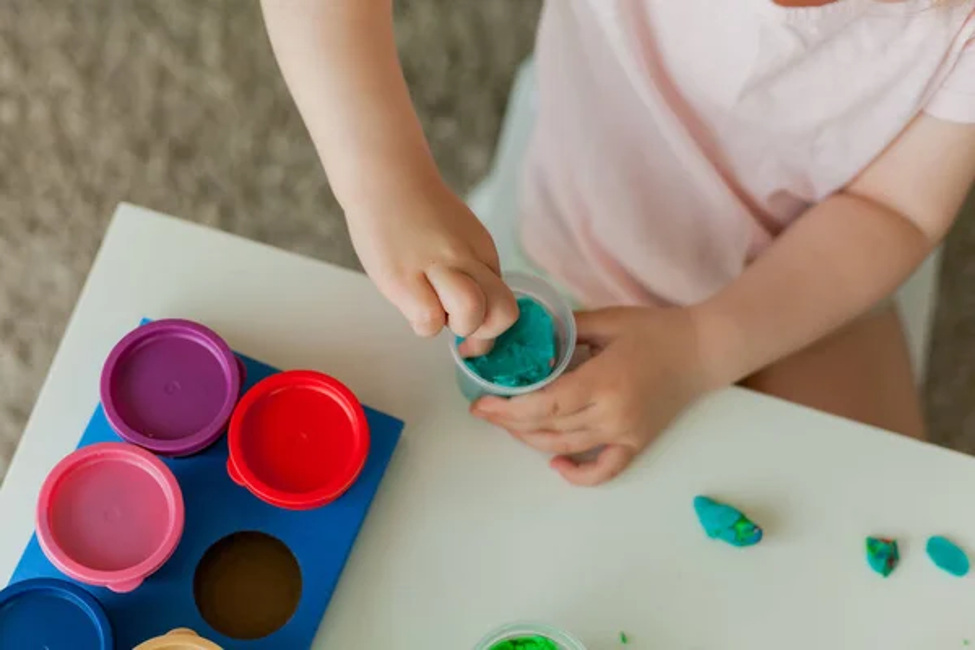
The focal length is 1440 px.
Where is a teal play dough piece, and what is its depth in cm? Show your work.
Location: (520, 350)
Edges: (491, 382), (550, 314)
Span in pixels = sqrt((550 - 491)**2 + (382 - 314)**2) = 90 px
Real span ~ 3.8 cm
Depth = focal length * real span / span in pixels = 1440 * 3.8 / 90 = 60.8 cm
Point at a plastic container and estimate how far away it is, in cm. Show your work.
Location: (109, 515)
Edges: (47, 556), (173, 475)
Span in pixels = sqrt((173 - 47)**2 + (556 - 475)**2) = 150 px
Real span ~ 5.9 cm
Depth = focal length * real span / span in pixels = 1440 * 5.9 / 150 = 56.6 cm
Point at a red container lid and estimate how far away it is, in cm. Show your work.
Location: (298, 439)
Edges: (229, 473), (361, 408)
Span in pixels = sqrt((361 - 229)**2 + (473 - 408)**2) = 147 px
Real span ~ 6.0 cm
Depth = focal length * real span / span in pixels = 1440 * 6.0 / 147 = 58.8 cm
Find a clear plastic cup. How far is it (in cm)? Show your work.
Location: (561, 338)
Edges: (470, 400), (563, 298)
Span in pixels = sqrt((563 - 470)**2 + (400 - 298)**2) = 138 px
Real span ~ 6.0 cm
Depth = focal length * real span / span in pixels = 1440 * 6.0 / 138 = 62.6 cm
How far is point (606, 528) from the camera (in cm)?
60.8
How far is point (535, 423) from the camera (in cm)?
61.7
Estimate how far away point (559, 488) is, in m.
0.612
